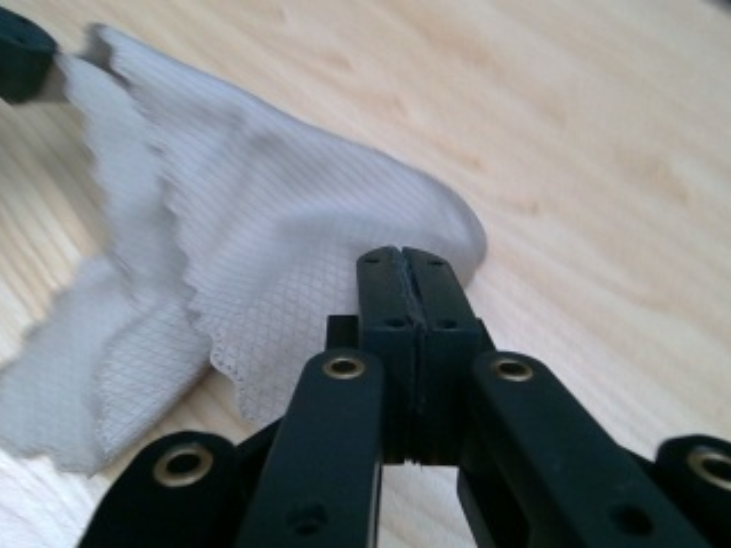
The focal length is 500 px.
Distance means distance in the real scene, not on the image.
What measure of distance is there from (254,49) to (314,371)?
22.3 centimetres

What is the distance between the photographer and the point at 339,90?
0.790 ft

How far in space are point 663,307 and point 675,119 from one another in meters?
0.119

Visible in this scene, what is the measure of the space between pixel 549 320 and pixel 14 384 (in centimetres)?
18.7

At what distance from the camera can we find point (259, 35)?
253mm

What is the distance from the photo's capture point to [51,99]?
0.577 ft

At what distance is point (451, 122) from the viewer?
0.240 metres

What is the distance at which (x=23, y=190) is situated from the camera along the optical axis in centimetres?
19.2

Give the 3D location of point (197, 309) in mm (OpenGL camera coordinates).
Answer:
(-47, -10, -139)

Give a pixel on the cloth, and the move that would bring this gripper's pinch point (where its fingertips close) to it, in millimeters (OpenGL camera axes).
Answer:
(263, 215), offset (-40, 25, -48)

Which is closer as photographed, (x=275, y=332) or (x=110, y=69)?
(x=275, y=332)

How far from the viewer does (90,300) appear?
16.8cm

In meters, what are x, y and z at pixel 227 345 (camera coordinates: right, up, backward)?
(-0.036, -0.019, -0.128)

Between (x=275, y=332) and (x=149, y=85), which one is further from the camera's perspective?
(x=149, y=85)

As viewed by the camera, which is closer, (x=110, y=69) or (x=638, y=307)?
(x=110, y=69)

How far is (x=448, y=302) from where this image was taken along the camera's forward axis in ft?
0.283

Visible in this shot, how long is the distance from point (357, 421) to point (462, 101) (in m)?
0.221

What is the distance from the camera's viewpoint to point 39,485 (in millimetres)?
144
